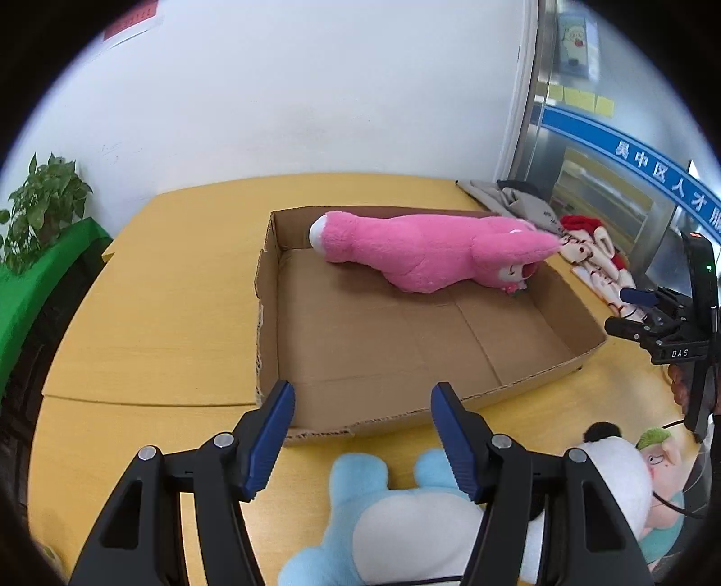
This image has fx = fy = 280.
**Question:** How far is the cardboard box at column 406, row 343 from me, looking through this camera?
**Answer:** 357 millimetres.

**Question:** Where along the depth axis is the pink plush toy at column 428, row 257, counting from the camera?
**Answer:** 355 millimetres.

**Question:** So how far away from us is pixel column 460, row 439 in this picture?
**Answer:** 82 millimetres.

